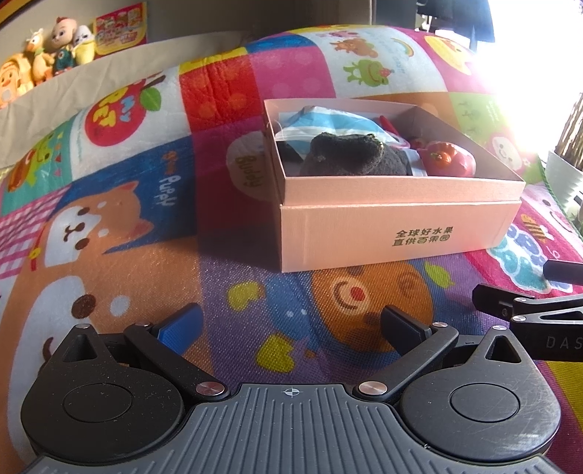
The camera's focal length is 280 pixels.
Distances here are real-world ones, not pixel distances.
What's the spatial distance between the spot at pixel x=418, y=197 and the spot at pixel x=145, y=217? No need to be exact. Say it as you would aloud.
Twenty-two centimetres

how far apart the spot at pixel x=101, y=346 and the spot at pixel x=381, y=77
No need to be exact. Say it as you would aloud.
Forty-two centimetres

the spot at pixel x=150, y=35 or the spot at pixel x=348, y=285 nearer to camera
The spot at pixel x=348, y=285

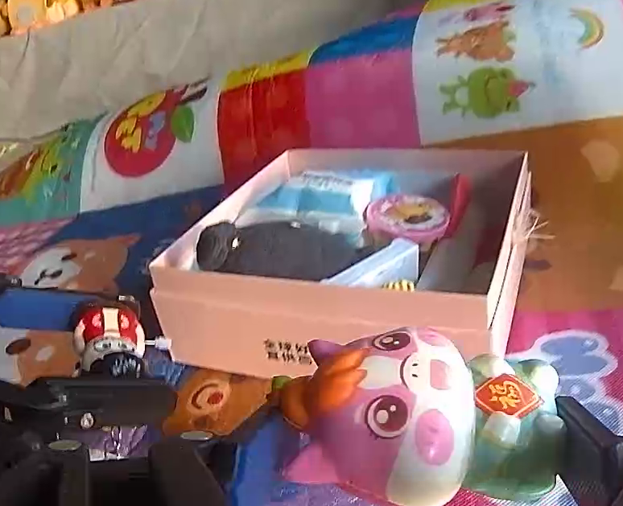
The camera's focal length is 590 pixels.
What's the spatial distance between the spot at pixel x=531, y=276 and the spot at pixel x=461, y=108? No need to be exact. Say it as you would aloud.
Sixteen centimetres

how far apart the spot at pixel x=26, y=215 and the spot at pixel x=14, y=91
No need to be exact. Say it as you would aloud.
One hundred one centimetres

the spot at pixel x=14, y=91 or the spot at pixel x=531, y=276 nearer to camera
The spot at pixel x=531, y=276

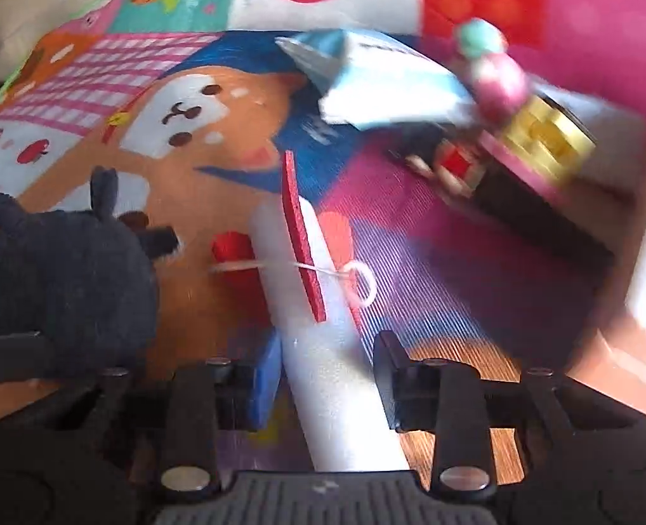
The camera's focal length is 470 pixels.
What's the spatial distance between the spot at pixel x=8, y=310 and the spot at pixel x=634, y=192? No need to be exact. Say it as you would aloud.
Thirty-two centimetres

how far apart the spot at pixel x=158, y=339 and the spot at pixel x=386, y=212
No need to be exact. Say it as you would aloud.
Thirteen centimetres

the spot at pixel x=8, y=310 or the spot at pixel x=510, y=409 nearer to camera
The spot at pixel x=510, y=409

